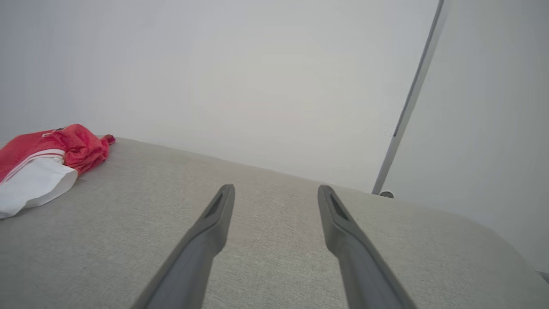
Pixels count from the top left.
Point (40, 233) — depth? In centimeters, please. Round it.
approx. 25 centimeters
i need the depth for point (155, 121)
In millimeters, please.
approx. 740 millimeters
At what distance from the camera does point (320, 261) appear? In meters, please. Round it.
approx. 0.26 meters
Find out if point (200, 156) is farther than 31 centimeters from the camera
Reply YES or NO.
YES
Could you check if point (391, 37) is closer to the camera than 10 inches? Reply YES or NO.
NO
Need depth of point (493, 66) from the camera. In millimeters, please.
approx. 472 millimeters
